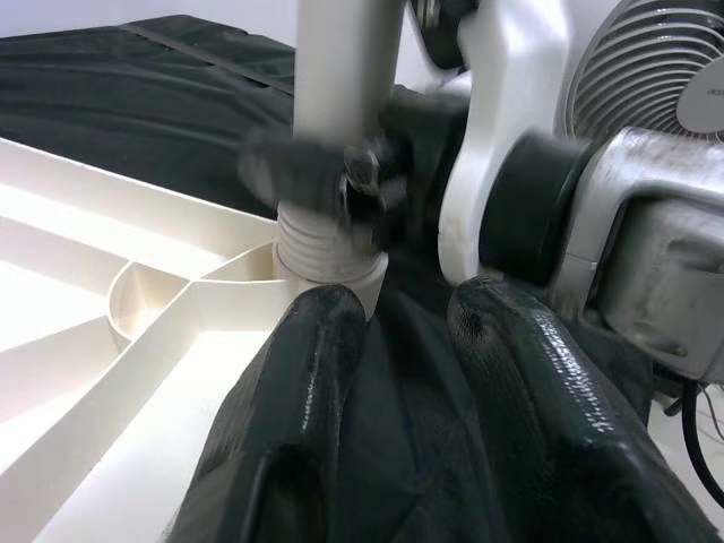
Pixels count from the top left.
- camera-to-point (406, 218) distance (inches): 5.4
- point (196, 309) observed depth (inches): 7.6
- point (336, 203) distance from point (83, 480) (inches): 4.6
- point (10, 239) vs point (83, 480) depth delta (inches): 3.1
